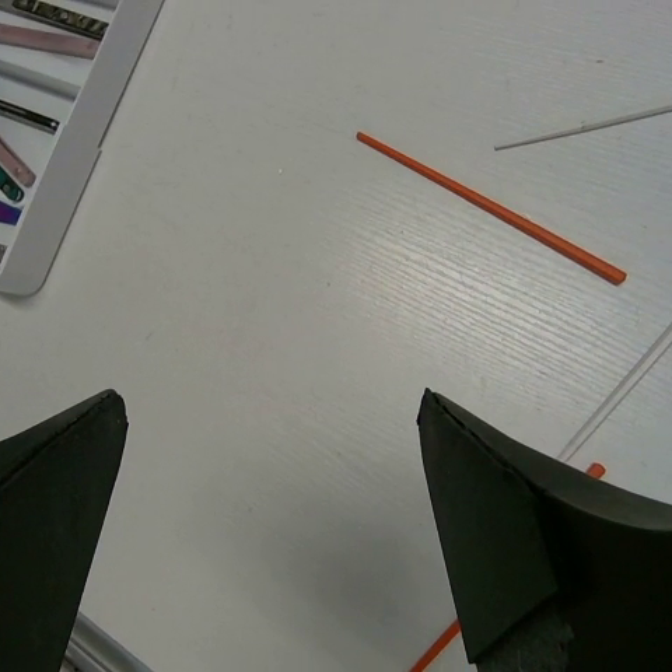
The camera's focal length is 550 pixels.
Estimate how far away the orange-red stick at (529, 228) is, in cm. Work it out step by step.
True span ≈ 18.8 cm
Edge pixels: (357, 134), (623, 280)
Apparent span = √((623 − 357)² + (280 − 134)²) = 303 px
Distance = focal length × true span / apparent span = 550 × 18.8 / 303 = 34.1 cm
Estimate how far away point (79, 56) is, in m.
0.449
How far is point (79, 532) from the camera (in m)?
0.118
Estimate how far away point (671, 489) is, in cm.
29.5
